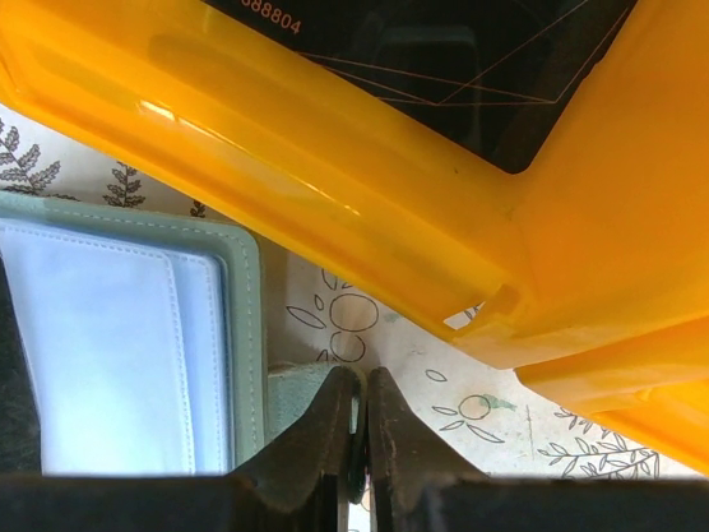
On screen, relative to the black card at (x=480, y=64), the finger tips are lower.
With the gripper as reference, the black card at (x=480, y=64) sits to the right.
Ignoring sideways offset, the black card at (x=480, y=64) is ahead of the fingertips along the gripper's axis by 0.031 m.
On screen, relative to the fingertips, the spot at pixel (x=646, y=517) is lower.
